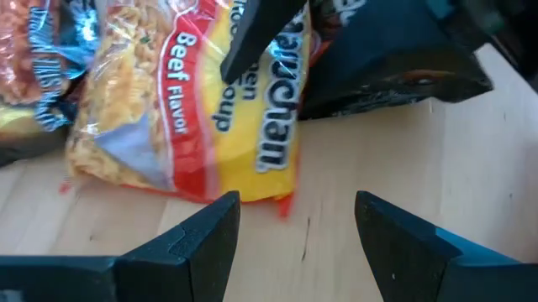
What is the Euclidean distance from the gripper fingertips to the packet at (181, 134)?
A: 10.8 centimetres
B: 6.0 centimetres

B

